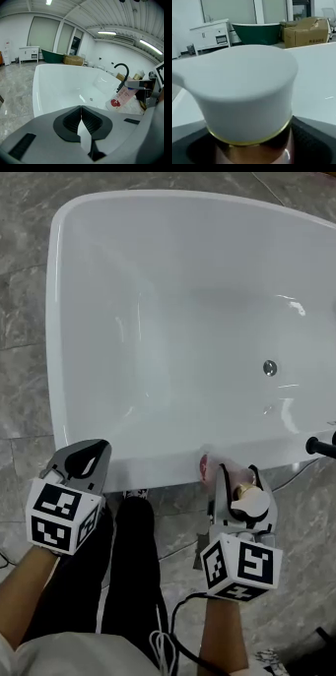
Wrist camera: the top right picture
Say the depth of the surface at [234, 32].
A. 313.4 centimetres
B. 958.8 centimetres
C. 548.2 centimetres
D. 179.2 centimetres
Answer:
A. 313.4 centimetres
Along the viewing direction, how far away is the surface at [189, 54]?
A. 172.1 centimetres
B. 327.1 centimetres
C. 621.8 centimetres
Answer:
B. 327.1 centimetres
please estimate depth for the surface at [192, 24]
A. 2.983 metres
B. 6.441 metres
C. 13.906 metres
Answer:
A. 2.983 metres
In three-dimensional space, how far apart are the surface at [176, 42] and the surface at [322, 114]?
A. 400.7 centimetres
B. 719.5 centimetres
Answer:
A. 400.7 centimetres
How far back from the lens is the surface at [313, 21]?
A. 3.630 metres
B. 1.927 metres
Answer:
B. 1.927 metres
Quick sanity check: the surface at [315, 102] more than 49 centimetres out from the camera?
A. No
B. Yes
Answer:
B. Yes
